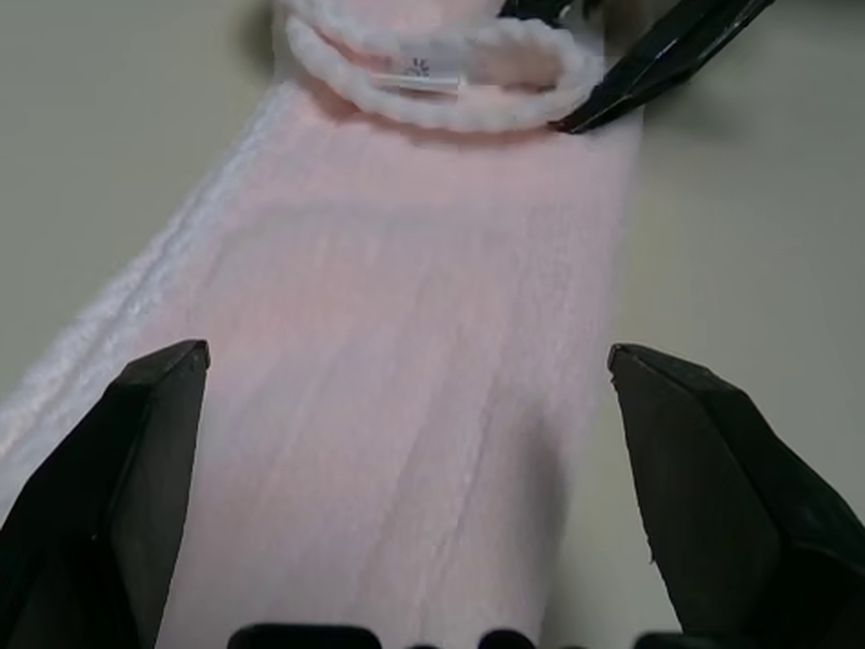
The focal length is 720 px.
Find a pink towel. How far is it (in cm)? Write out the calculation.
Position in the image: (387, 266)
Edge pixels: (135, 260), (562, 520)
Size in pixels = √((562 − 135)² + (520 − 260)²) = 500 px
Real size ≈ 12.4 cm
Depth = focal length × real size / size in pixels = 720 × 12.4 / 500 = 17.9 cm
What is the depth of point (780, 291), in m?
0.194
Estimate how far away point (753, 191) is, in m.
0.219
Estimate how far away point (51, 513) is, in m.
0.078
